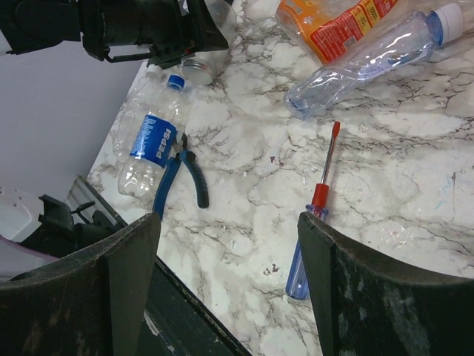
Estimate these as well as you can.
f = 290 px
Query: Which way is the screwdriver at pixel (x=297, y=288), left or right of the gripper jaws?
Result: right
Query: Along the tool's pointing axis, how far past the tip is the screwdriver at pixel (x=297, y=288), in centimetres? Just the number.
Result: 2
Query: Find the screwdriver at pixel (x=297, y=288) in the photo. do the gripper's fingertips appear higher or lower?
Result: higher
